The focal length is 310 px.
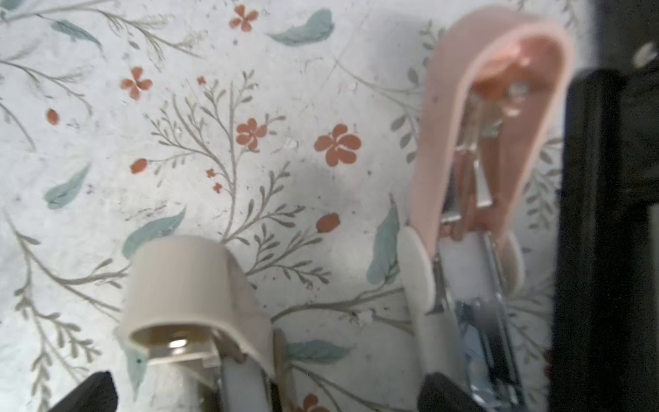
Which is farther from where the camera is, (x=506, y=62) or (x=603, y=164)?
(x=603, y=164)

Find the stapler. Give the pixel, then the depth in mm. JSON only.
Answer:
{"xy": [477, 229], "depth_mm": 104}

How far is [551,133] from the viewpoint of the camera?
0.135 m

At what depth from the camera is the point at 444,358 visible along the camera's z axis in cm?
10.5

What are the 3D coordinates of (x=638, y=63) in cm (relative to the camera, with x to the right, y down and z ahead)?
(9.2, -4.1, 11.8)

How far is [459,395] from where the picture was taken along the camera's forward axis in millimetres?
87

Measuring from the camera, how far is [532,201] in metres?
0.131

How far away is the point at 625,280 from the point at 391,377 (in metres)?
0.077

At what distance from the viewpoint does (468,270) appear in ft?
0.343

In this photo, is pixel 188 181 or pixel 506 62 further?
pixel 188 181

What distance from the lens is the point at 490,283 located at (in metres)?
0.105

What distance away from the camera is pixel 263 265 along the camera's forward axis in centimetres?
12.0

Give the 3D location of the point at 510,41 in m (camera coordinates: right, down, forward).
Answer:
(0.033, -0.029, 0.067)

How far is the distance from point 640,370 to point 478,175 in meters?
0.073

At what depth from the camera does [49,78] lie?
125 millimetres

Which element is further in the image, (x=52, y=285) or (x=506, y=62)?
(x=52, y=285)

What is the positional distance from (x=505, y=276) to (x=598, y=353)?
0.040 m

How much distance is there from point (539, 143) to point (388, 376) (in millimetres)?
83
